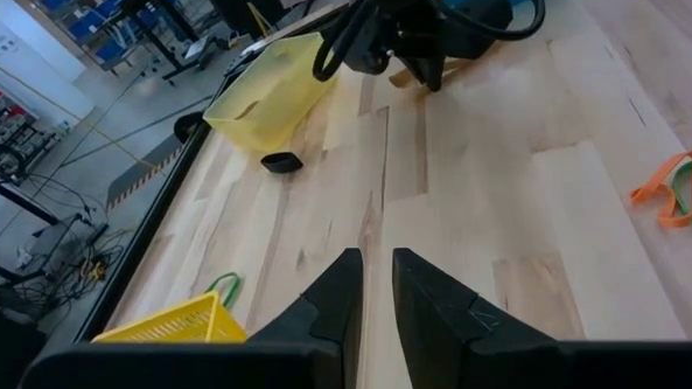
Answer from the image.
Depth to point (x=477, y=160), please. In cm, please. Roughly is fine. Looks like 33cm.
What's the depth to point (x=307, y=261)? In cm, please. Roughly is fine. Looks like 36cm.
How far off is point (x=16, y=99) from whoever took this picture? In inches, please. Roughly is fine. Roughly 172in from the viewpoint.
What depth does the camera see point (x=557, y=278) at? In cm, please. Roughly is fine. It's roughly 24cm from the lens.
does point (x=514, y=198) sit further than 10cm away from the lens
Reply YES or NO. YES
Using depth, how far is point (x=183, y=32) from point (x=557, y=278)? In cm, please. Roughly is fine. About 535cm, straight-line.
